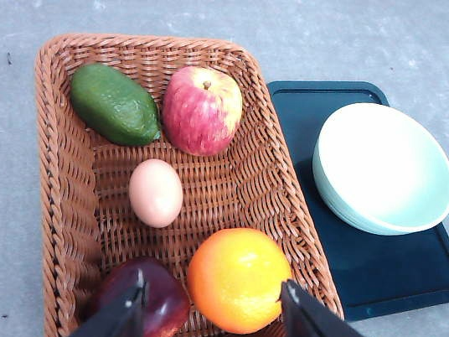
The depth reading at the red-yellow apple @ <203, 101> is 0.31 m.
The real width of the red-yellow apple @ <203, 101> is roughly 0.07 m.
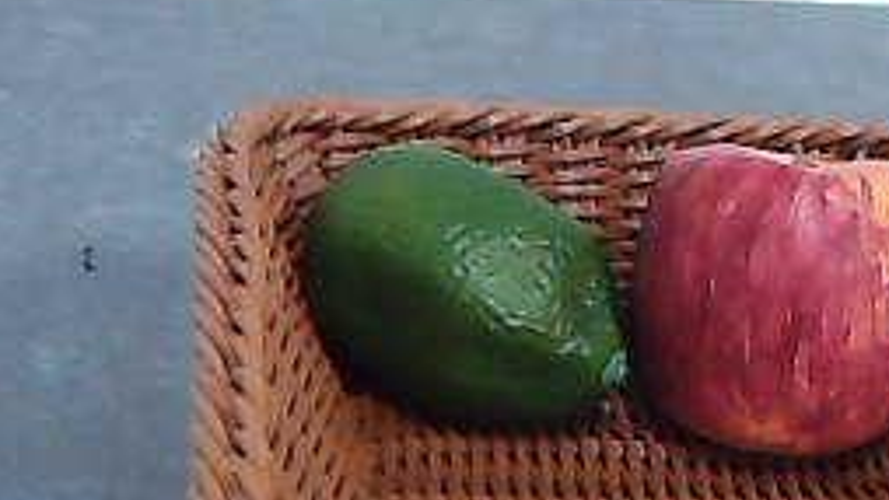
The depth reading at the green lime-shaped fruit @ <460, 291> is 0.35 m.
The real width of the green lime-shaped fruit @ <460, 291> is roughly 0.06 m.
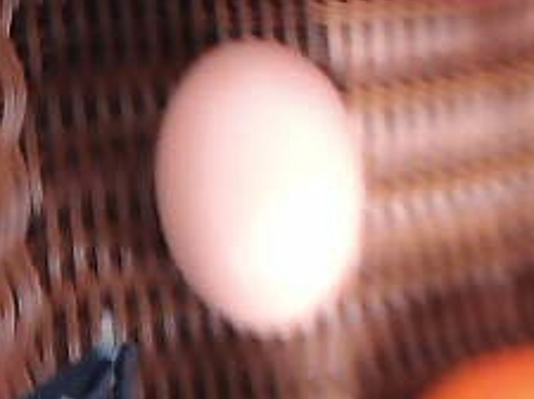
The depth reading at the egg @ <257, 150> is 0.21 m.
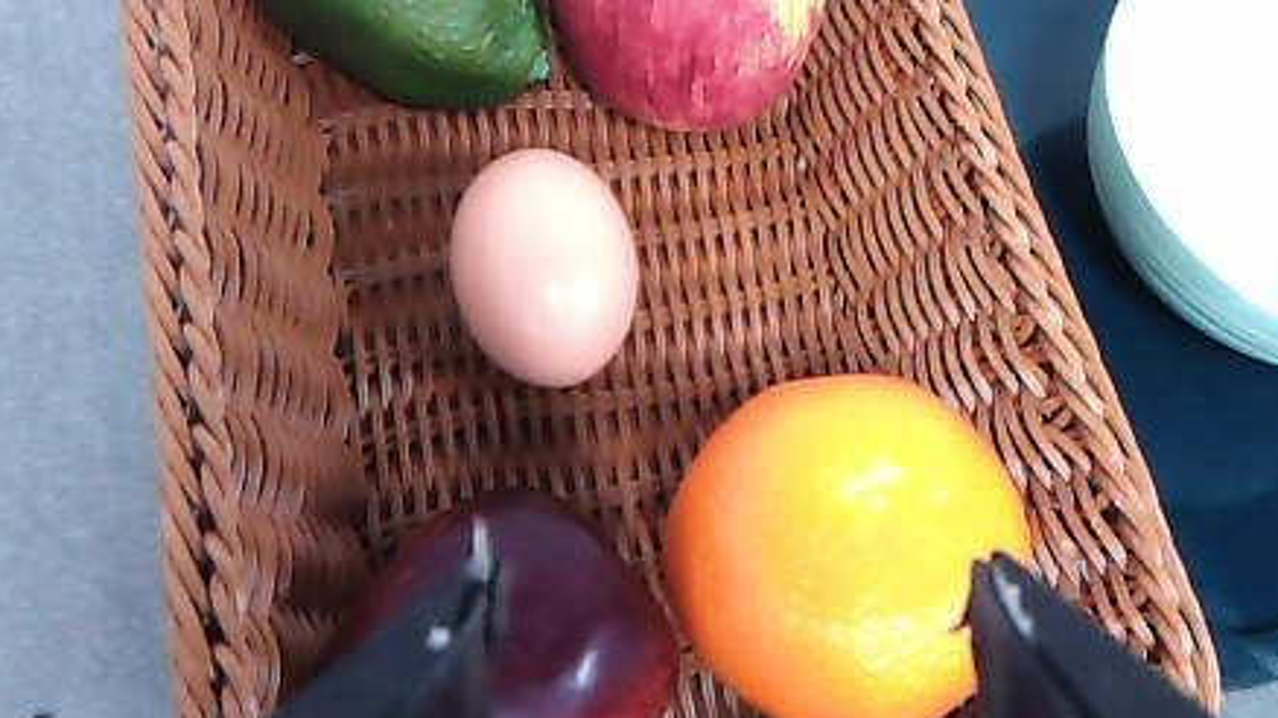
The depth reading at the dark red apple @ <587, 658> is 0.25 m.
